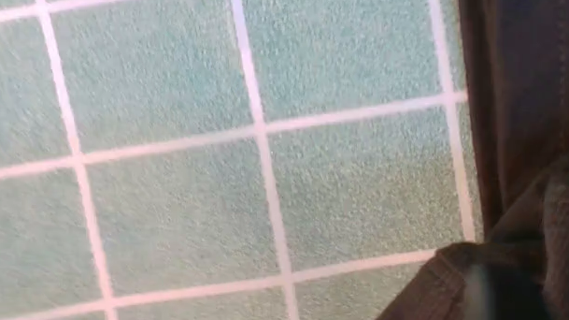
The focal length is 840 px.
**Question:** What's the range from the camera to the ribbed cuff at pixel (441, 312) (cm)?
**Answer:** Roughly 17 cm from the viewpoint.

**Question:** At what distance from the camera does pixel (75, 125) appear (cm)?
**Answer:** It's about 21 cm away.

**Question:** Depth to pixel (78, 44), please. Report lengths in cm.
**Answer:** That's 21 cm.

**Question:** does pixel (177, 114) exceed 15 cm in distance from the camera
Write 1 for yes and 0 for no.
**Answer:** 1

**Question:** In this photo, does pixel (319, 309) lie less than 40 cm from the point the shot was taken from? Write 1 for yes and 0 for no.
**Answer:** 1

